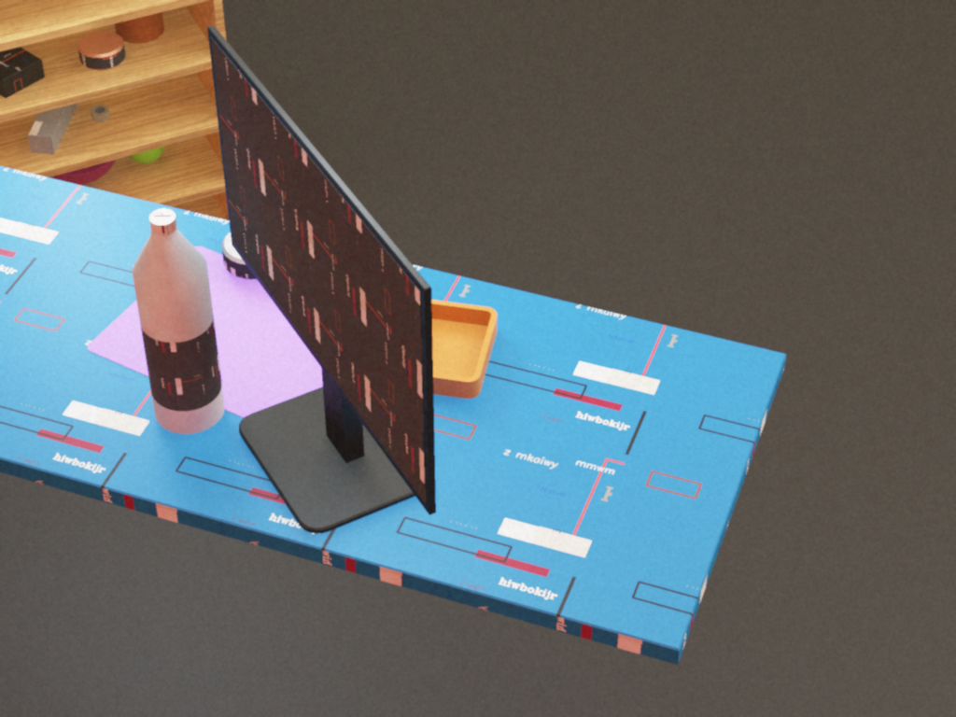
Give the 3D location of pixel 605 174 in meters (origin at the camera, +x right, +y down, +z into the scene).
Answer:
(0.269, -0.389, 4.041)

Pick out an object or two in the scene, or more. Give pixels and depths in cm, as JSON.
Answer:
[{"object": "bottle", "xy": [177, 329], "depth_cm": 226.2}]

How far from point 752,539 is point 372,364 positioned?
4.531ft

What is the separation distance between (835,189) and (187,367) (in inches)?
80.82

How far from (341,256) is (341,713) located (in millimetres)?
1186

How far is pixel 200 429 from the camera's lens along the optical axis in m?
2.382

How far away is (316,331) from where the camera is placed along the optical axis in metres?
2.223

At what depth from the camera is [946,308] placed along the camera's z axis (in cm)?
373.0

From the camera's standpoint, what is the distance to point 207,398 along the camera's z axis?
2.356 meters

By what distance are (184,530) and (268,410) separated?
967mm

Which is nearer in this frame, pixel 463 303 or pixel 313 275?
pixel 313 275

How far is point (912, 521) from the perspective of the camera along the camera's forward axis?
332.4 cm

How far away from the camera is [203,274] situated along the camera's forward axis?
2244 millimetres

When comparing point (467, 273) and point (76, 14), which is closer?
point (76, 14)

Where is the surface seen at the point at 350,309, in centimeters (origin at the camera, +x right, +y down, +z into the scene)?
(-13.9, -5.3, 208.2)

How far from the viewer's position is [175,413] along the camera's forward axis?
2358 mm

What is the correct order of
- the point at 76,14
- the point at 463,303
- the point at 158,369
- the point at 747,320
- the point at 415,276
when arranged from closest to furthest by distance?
1. the point at 415,276
2. the point at 158,369
3. the point at 463,303
4. the point at 76,14
5. the point at 747,320

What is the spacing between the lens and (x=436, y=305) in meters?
2.519
